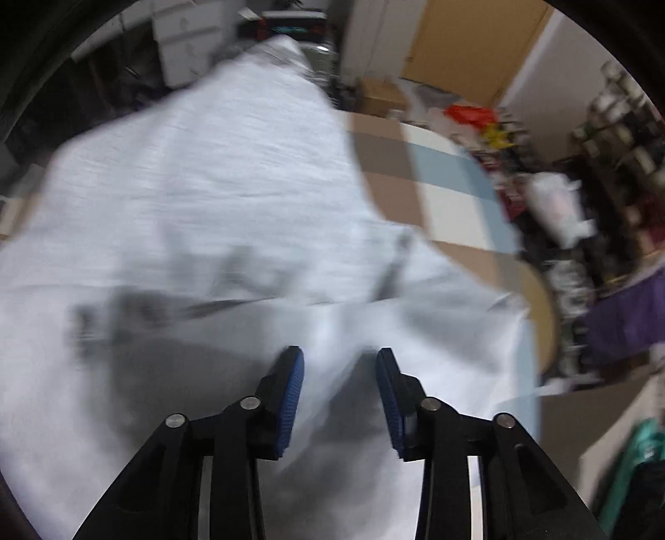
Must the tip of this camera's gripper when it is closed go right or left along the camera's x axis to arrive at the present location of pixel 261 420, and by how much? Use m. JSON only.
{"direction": "left", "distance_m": 0.025}

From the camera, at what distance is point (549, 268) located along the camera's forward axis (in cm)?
64.1

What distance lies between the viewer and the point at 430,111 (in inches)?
39.82

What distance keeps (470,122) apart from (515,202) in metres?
0.632

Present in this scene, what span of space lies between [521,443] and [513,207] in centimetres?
86.4

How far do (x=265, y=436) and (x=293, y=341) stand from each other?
2.02 inches

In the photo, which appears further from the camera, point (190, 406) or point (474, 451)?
point (190, 406)

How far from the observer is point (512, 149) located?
0.858m

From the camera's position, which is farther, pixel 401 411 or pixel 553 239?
pixel 553 239

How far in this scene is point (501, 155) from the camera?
33.58 inches

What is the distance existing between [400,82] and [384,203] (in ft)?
4.820

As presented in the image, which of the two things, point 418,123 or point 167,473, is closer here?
point 167,473

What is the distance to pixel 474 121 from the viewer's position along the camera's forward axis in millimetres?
957

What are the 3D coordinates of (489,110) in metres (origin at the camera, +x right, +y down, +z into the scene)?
(0.831, -0.977, 0.979)

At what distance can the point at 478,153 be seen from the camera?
29.14 inches

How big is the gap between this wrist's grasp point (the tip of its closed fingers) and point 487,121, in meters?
1.416

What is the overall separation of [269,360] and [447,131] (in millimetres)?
1228

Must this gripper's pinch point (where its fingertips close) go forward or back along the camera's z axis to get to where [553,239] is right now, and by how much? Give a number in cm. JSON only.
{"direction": "forward", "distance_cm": 49.1}

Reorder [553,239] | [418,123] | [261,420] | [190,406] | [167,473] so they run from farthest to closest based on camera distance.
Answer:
1. [418,123]
2. [553,239]
3. [190,406]
4. [261,420]
5. [167,473]

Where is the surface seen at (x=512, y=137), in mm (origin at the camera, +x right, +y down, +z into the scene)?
(862, -748, 897)

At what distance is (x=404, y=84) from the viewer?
1.110m

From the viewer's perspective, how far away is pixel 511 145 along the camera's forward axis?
85.9cm

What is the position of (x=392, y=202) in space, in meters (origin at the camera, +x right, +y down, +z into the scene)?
(0.047, -0.075, 0.215)

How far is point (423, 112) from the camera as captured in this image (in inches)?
39.17

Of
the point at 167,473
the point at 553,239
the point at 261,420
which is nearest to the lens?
the point at 167,473

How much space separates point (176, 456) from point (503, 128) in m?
1.499

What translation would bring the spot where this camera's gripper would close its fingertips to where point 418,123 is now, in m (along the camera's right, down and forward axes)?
(0.353, -0.769, 0.808)
